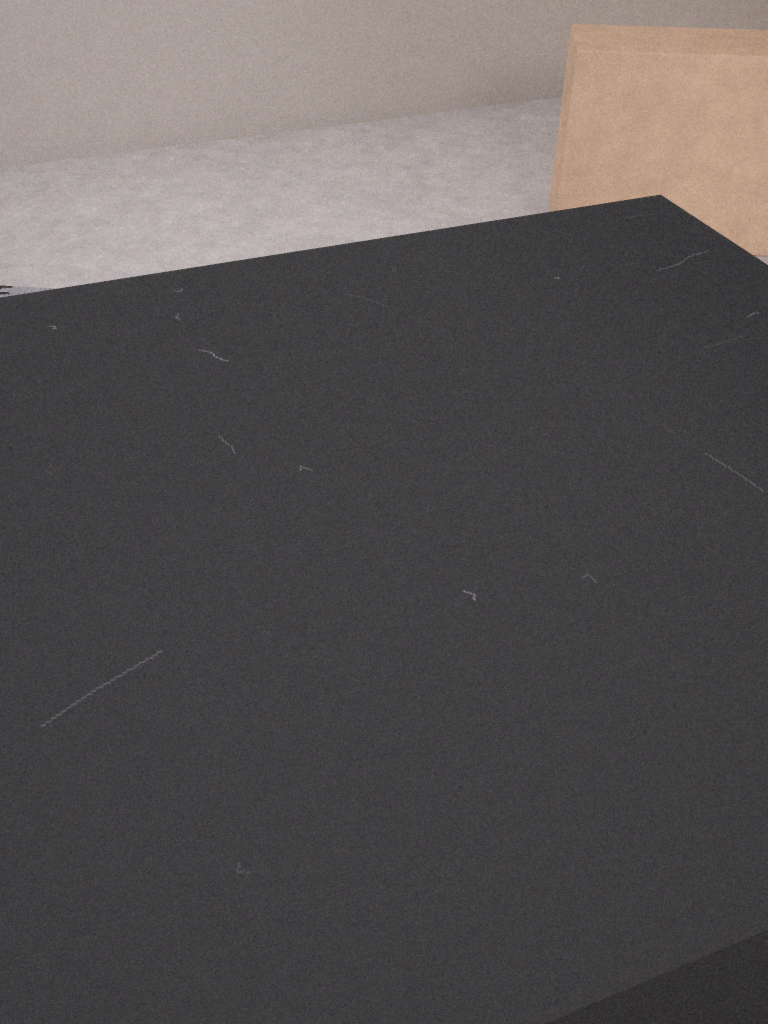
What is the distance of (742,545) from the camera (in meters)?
0.161

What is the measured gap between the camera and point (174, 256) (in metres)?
2.193

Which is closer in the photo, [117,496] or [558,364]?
[117,496]

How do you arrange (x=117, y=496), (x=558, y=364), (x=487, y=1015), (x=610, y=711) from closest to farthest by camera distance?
(x=487, y=1015)
(x=610, y=711)
(x=117, y=496)
(x=558, y=364)

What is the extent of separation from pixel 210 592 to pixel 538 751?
5.8 cm

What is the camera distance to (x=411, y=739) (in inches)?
5.13

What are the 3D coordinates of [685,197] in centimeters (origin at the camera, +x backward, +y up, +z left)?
(-213.9, 71.5, -68.6)

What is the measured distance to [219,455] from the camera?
17.9cm

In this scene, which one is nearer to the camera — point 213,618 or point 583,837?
point 583,837

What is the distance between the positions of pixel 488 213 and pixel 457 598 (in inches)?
93.89

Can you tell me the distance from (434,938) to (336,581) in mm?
60

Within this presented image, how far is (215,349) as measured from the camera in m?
0.209

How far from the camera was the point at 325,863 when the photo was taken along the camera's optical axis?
0.116 meters

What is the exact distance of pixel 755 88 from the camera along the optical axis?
197.8 cm

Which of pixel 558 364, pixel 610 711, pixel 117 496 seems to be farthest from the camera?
pixel 558 364

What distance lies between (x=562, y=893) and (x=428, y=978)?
1.9 centimetres

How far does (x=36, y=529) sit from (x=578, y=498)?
96mm

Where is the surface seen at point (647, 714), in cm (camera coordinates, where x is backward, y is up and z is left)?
(-13.4, -2.9, -3.8)

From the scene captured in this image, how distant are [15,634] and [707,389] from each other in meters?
0.143

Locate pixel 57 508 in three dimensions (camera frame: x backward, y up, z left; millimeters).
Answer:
(-167, 1, 58)

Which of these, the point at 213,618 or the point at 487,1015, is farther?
the point at 213,618

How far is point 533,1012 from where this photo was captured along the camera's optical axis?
10.3 cm

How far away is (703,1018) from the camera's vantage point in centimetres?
12.5
